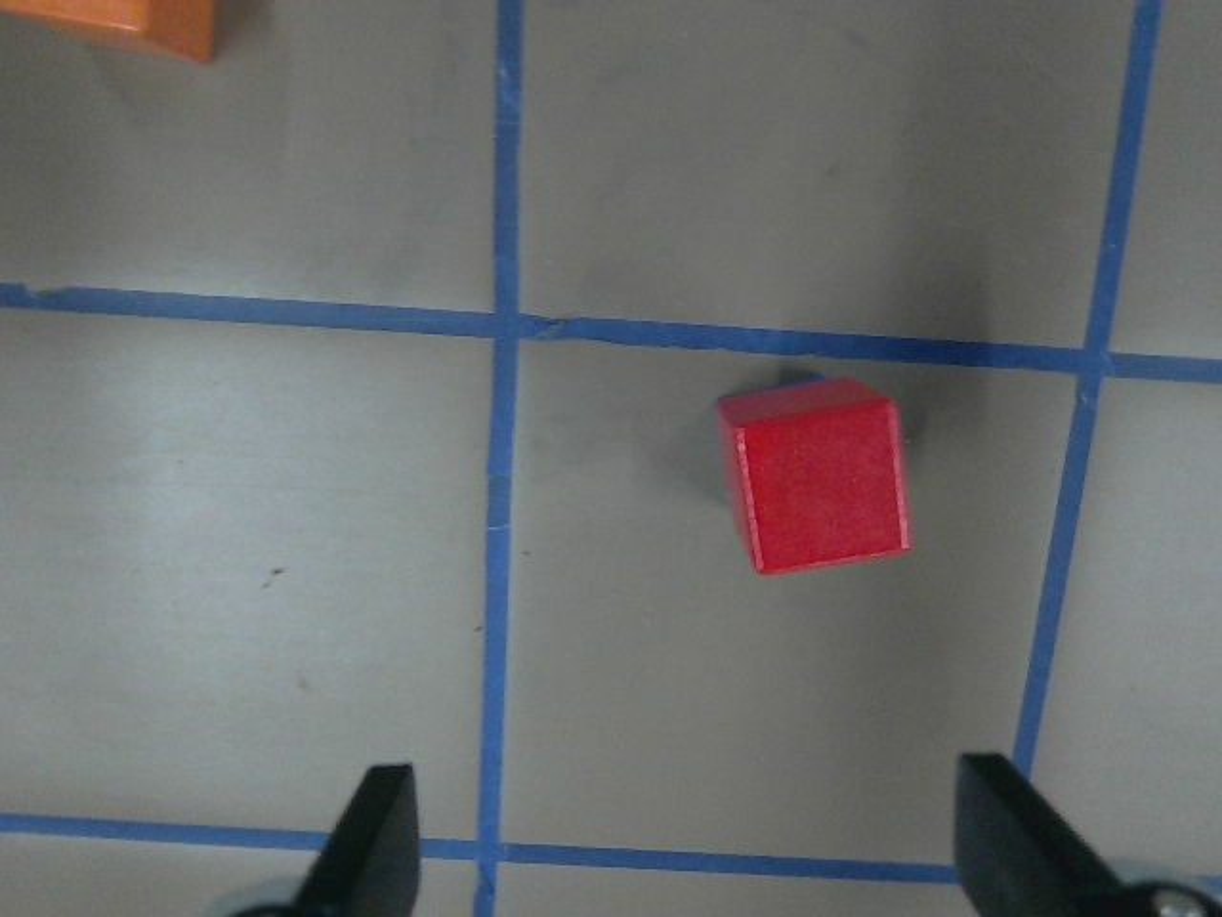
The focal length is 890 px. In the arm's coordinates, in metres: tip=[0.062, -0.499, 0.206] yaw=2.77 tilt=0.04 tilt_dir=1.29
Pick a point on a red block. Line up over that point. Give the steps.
Red block: pixel (812, 447)
Where the gripper would land: (642, 520)
Gap right in the picture: about 0.049 m
Gap up in the picture: about 0.043 m
Picture right, in the arm's axes = (cos(yaw), sin(yaw)) = (cos(2.77), sin(2.77)) = (-0.932, 0.363)
Picture up, in the arm's axes = (-sin(yaw), cos(yaw)) = (-0.363, -0.932)
Move = gap right * picture right + gap up * picture up = 0.049 * (-0.932, 0.363) + 0.043 * (-0.363, -0.932) = (-0.061, -0.022) m
Target = tip + move = (0.062, -0.499) + (-0.061, -0.022) = (0.001, -0.521) m
Distance to move = sqrt((-0.061)^2 + (-0.022)^2) = 0.065 m
Lined up before the move (within 0.02 m)? 0.065 >= 0.02, so no
